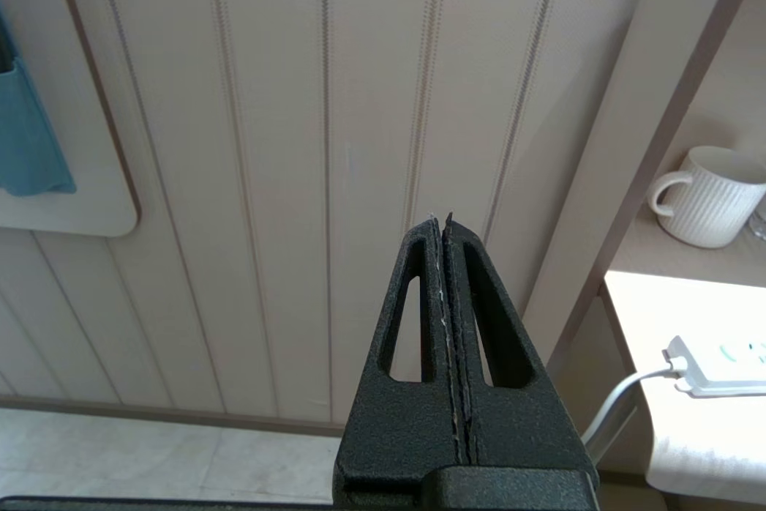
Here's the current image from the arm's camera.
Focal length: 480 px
On the screen, which way vertically is the white mug from the power strip? Up or down?
up

is a 200 millimeters opening between the fingers too small for the white mug?
no

